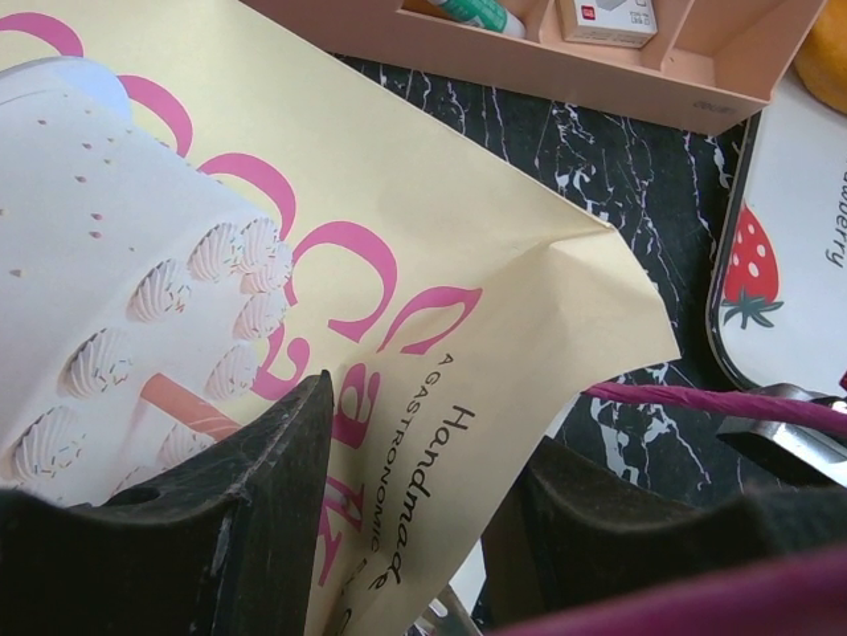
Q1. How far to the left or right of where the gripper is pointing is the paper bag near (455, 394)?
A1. 12 millimetres to the right

